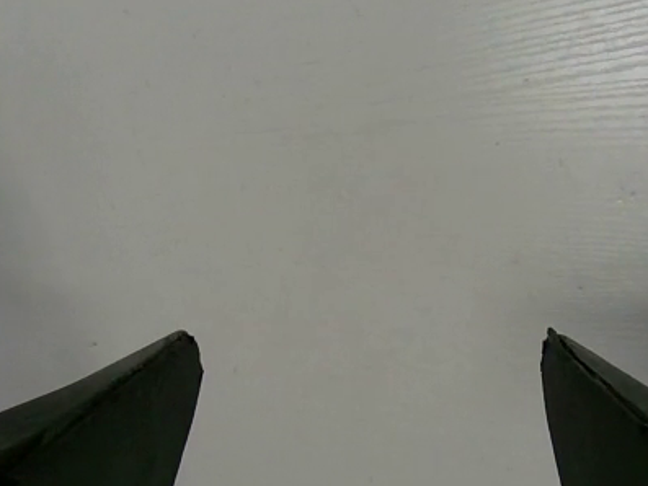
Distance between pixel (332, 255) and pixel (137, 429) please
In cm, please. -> around 33.3 centimeters
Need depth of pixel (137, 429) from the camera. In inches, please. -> around 4.6 inches
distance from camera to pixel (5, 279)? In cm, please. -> around 74.7 centimeters
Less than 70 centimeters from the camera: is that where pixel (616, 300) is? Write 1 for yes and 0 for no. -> 1
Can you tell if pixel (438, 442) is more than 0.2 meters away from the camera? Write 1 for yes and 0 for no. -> 1
